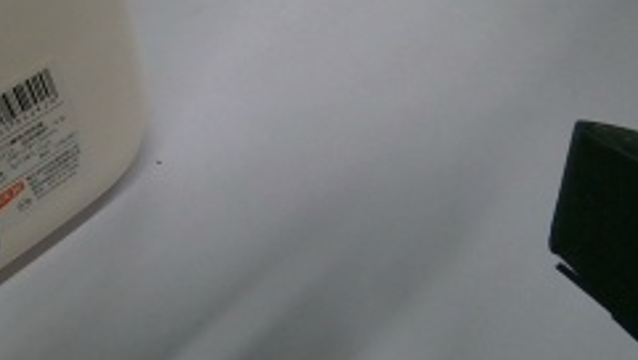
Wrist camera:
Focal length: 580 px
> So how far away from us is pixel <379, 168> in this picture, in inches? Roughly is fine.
7 in
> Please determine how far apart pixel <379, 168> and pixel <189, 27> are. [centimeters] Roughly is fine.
10 cm
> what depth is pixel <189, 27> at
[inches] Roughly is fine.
9 in
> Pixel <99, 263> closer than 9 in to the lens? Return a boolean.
True
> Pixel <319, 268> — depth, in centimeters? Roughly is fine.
16 cm
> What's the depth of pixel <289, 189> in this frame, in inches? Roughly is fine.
7 in
